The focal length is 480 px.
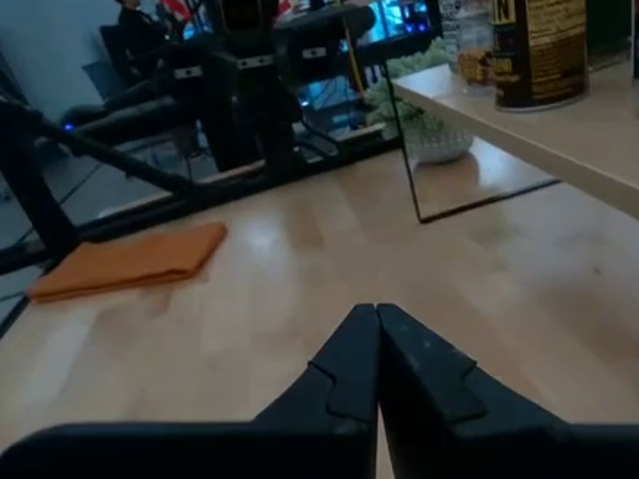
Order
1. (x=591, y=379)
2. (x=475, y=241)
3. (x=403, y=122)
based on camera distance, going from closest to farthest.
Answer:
(x=591, y=379) → (x=475, y=241) → (x=403, y=122)

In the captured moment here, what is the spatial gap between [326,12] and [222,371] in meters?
0.39

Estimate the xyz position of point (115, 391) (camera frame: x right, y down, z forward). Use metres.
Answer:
(-0.164, 0.122, 0.384)

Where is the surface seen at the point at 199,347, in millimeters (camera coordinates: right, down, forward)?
(-102, 92, 406)

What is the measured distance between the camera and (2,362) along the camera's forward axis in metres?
0.48

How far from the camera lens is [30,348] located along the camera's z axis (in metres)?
0.49

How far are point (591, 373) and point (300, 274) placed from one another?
27.3cm

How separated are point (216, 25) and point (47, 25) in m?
2.93

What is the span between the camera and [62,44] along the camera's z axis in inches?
114.05

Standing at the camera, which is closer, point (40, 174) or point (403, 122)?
point (403, 122)

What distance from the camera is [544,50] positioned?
24.0cm

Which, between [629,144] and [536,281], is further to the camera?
[536,281]

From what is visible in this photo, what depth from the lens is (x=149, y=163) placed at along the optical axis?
0.75 meters

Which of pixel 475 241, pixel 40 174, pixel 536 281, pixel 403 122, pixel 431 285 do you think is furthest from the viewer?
pixel 40 174

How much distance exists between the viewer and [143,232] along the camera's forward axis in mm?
728

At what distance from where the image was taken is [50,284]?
1.938 feet

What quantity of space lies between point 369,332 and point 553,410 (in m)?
0.22

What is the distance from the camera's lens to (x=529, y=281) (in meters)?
0.36

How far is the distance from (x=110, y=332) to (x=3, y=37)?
10.405ft

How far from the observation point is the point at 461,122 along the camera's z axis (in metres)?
0.28

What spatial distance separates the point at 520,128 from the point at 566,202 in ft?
0.85

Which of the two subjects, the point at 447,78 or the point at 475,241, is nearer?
the point at 447,78

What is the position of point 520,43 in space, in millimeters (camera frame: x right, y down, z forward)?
(103, -101, 242)
